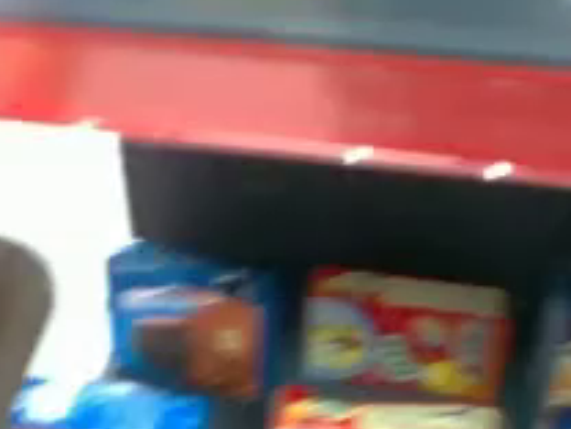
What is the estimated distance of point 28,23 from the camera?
0.35 meters

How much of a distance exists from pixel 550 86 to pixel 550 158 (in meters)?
0.03

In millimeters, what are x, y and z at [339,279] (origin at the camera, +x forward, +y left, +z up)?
(537, -31, -39)

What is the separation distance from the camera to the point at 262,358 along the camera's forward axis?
1.882ft

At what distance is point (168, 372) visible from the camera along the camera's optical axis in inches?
23.42

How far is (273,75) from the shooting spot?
1.127 ft

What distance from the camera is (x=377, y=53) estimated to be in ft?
1.09

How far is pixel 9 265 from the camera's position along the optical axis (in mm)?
333

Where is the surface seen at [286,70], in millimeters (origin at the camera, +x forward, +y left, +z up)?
(342, 0, 54)

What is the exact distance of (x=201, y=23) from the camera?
13.40 inches

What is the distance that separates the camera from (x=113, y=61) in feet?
1.15

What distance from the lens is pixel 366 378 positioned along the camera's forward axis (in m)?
0.56

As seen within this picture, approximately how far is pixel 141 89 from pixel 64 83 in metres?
0.03

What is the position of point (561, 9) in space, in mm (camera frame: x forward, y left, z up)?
(349, -104, 77)
